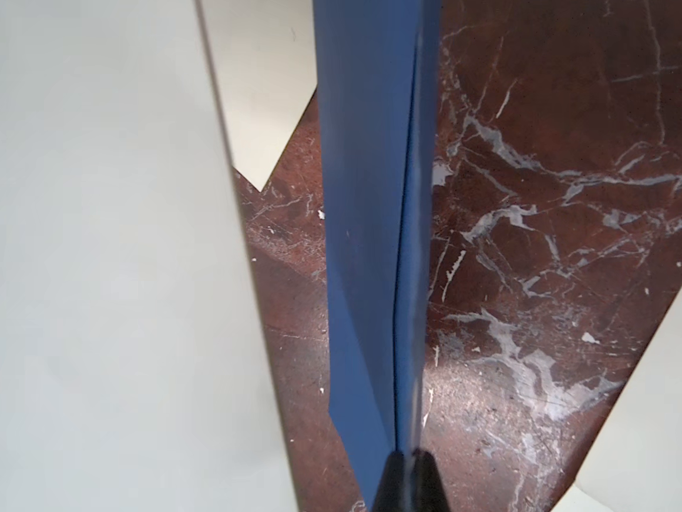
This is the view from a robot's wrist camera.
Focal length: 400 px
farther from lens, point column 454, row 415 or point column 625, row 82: Point column 454, row 415
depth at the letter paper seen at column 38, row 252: 7.1 centimeters
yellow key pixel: Not visible
